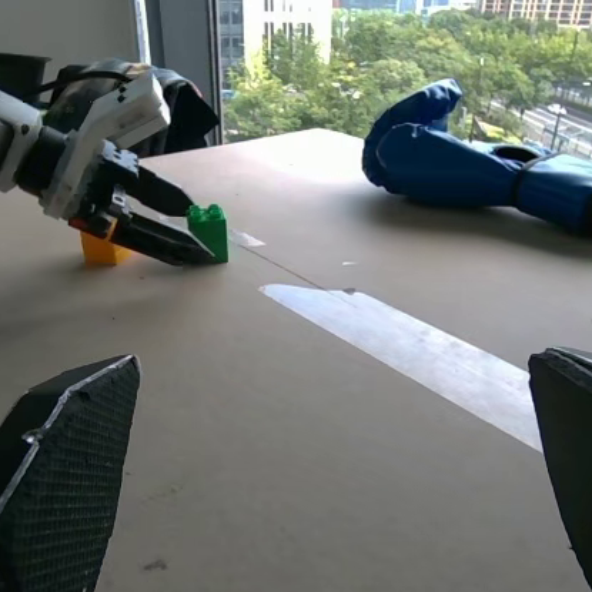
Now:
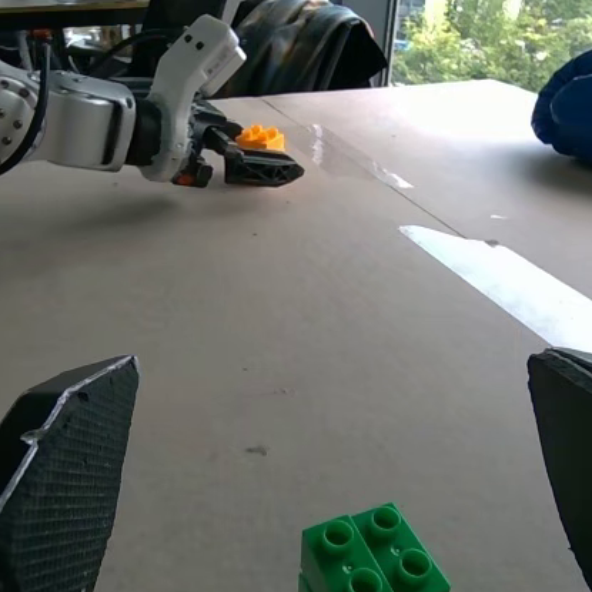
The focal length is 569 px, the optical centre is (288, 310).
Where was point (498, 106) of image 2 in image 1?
[329, 153]
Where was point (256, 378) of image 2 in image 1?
[141, 483]
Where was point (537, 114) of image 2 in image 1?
[365, 160]
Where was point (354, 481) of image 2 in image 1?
[264, 575]
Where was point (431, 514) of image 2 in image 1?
[345, 591]
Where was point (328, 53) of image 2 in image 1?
hidden
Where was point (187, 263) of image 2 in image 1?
[45, 363]
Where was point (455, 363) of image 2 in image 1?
[338, 422]
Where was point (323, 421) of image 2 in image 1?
[220, 515]
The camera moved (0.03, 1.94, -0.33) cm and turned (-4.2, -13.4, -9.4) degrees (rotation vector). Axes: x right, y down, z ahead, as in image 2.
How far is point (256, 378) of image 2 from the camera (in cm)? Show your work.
Match in image 1: (141, 483)
Lens distortion: small
With the camera's turn undone = (141, 483) rotated by (4.2, 13.4, 9.4) degrees = (257, 419)
Disparity in y = 419 - 378 = 41 px
Pixels from centre = 419 - 310 = 109 px
Depth = (focal length * move down - pixels from centre * move ahead) / disparity = (569 * 1.94 - 109 * (-0.33)) / 41 = (1103.86 - (-35.97)) / 41 = 1139.83 / 41 = 27.8 cm
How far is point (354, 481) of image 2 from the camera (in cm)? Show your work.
Match in image 1: (264, 575)
Lens distortion: small
With the camera's turn undone = (264, 575) rotated by (4.2, 13.4, 9.4) degrees = (357, 531)
Disparity in y = 531 - 481 = 50 px
Pixels from centre = 531 - 310 = 221 px
Depth = (focal length * move down - pixels from centre * move ahead) / disparity = (569 * 1.94 - 221 * (-0.33)) / 50 = (1103.86 - (-72.93)) / 50 = 1176.79 / 50 = 23.5 cm
